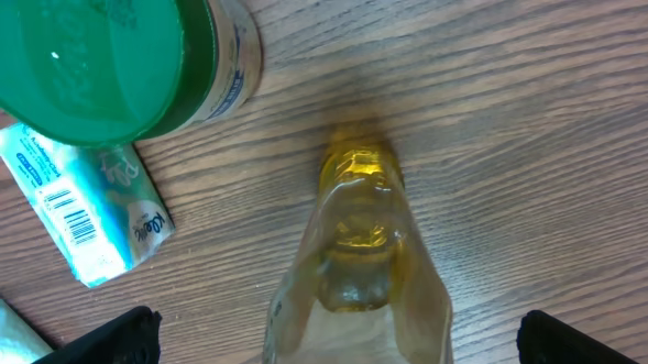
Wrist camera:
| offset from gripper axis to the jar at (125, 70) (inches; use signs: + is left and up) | [2.5, 2.4] |
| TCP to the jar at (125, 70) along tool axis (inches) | 1.3 |
